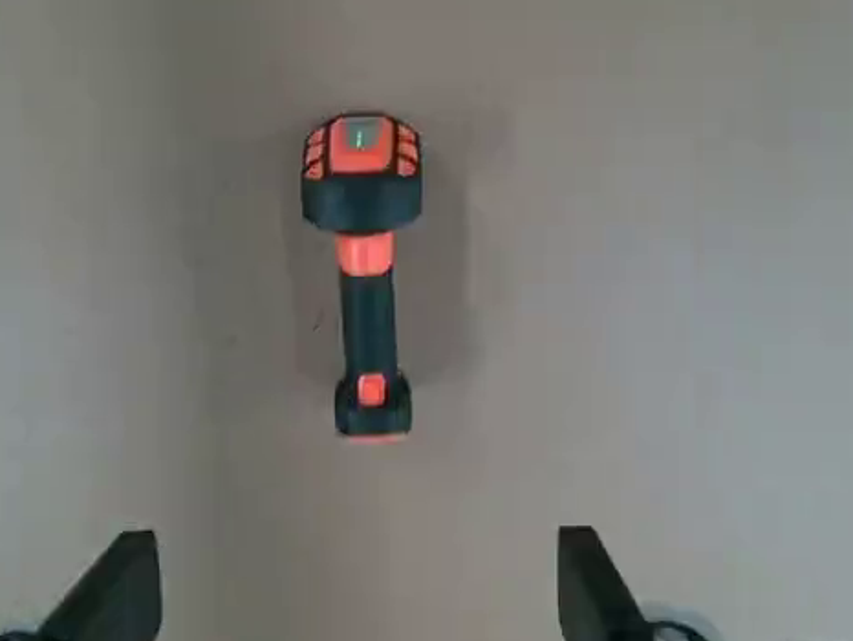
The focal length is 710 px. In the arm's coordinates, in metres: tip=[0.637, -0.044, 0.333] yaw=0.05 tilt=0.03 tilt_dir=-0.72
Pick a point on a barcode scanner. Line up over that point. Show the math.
Barcode scanner: at (361, 279)
Spot straight below the gripper: (380, 319)
Offset right in the image ≈ -0.010 m
Offset up in the image ≈ 0.025 m
Image right, in the arm's axes = (cos(yaw), sin(yaw)) = (cos(0.05), sin(0.05)) = (0.999, 0.050)
Image up, in the arm's axes = (-sin(yaw), cos(yaw)) = (-0.050, 0.999)
Move = offset right × image right + offset up × image up = -0.010 × (0.999, 0.050) + 0.025 × (-0.050, 0.999) = (-0.011, 0.024) m
New position = tip + move = (0.637, -0.044) + (-0.011, 0.024) = (0.626, -0.020) m
Distance to move = √((-0.011)² + 0.024²) = 0.026 m
Lined up already (within 0.02 m)? 0.026 ≥ 0.02, so no
